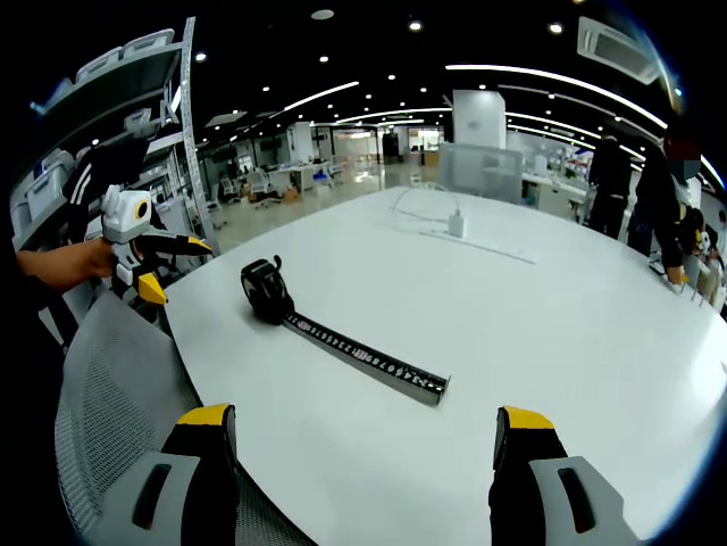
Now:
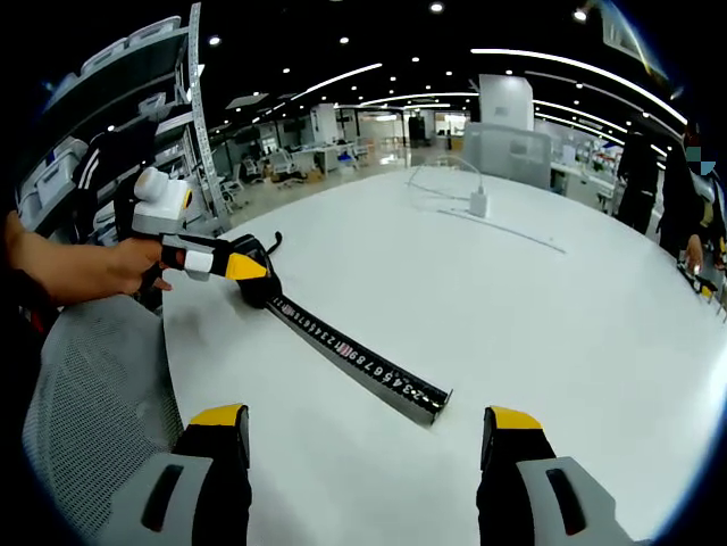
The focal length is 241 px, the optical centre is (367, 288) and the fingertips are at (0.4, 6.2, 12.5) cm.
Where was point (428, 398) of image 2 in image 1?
[433, 384]
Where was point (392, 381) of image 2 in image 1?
[403, 375]
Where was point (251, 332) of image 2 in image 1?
[272, 346]
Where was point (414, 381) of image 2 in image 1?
[420, 373]
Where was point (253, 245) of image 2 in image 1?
[270, 269]
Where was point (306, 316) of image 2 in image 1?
[322, 330]
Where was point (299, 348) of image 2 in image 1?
[319, 356]
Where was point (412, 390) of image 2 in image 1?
[420, 380]
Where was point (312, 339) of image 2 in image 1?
[331, 348]
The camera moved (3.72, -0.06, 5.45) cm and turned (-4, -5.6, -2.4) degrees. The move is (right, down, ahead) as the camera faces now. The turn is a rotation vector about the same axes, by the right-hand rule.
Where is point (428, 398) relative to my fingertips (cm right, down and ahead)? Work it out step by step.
In image 1: (433, 384)
Lens distortion: small
Corrected for the turn = (433, 384) rotated by (4, 5.6, 2.4) degrees = (453, 371)
Shift in y = 371 - 398 = -27 px
Pixels from centre = 371 - 288 = 83 px
Depth = (focal length * move down - pixels from centre * move ahead) / shift = (241 * (-0.06) - 83 * 5.45) / (-27) = (-14.46 - 452.35) / (-27) = -466.81 / (-27) = 17.3 cm
Right of the camera ~ 4.9 cm
Down from the camera ~ 8.7 cm
From the fingertips = (right, down, depth) - fingertips = (4.9, 8.7, 17.3) - (0.4, 6.2, 12.5) = (4.5, 2.5, 4.8) cm
Is that point where the fingertips would close? no
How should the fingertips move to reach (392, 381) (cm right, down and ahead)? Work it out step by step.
In image 1: (403, 375)
Lens distortion: small
Corrected for the turn = (403, 375) rotated by (4, 5.6, 2.4) degrees = (423, 360)
Shift in x = 423 - 392 = 31 px
Pixels from centre = 423 - 367 = 56 px
Depth = (focal length * move right - pixels from centre * move ahead) / shift = (241 * 3.72 - 56 * 5.45) / 31 = (896.52 - 305.2) / 31 = 591.32 / 31 = 19.1 cm
Right of the camera ~ 2.1 cm
Down from the camera ~ 7.8 cm
From the fingertips = (right, down, depth) - fingertips = (2.1, 7.8, 19.1) - (0.4, 6.2, 12.5) = (1.7, 1.6, 6.6) cm
Is that point where the fingertips would close? no
